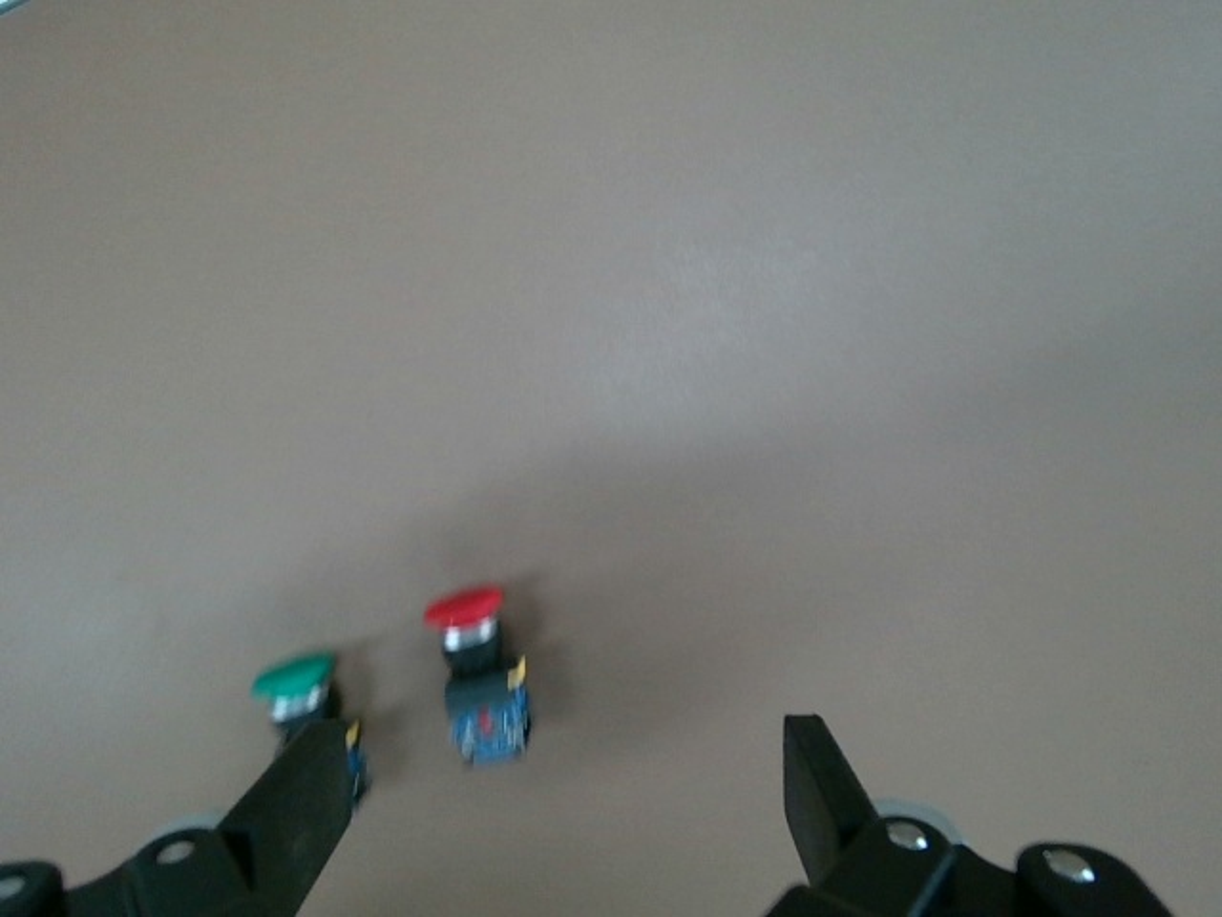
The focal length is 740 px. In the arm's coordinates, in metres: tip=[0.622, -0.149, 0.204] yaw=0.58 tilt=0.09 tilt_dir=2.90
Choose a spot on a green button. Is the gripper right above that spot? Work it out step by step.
Green button: pixel (302, 686)
Where the gripper would land: (617, 559)
Offset right in the picture ≈ -0.155 m
Offset up in the picture ≈ -0.059 m
Picture right, in the arm's axes = (cos(yaw), sin(yaw)) = (cos(0.58), sin(0.58)) = (0.836, 0.548)
Picture up, in the arm's axes = (-sin(yaw), cos(yaw)) = (-0.548, 0.836)
Move = offset right × picture right + offset up × picture up = -0.155 × (0.836, 0.548) + (-0.059) × (-0.548, 0.836) = (-0.097, -0.134) m
New position = tip + move = (0.622, -0.149) + (-0.097, -0.134) = (0.525, -0.283) m
Length of the move = √((-0.097)² + (-0.134)²) = 0.165 m
Lined up (within 0.02 m)? 0.165 ≥ 0.02, so no
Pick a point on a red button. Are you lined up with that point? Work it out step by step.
Red button: pixel (480, 669)
Where the gripper would land: (617, 559)
Offset right in the picture ≈ -0.067 m
Offset up in the picture ≈ -0.051 m
Picture right, in the arm's axes = (cos(yaw), sin(yaw)) = (cos(0.58), sin(0.58)) = (0.836, 0.548)
Picture up, in the arm's axes = (-sin(yaw), cos(yaw)) = (-0.548, 0.836)
Move = offset right × picture right + offset up × picture up = -0.067 × (0.836, 0.548) + (-0.051) × (-0.548, 0.836) = (-0.028, -0.079) m
New position = tip + move = (0.622, -0.149) + (-0.028, -0.079) = (0.594, -0.228) m
Length of the move = √((-0.028)² + (-0.079)²) = 0.084 m
Lined up (within 0.02 m)? 0.084 ≥ 0.02, so no
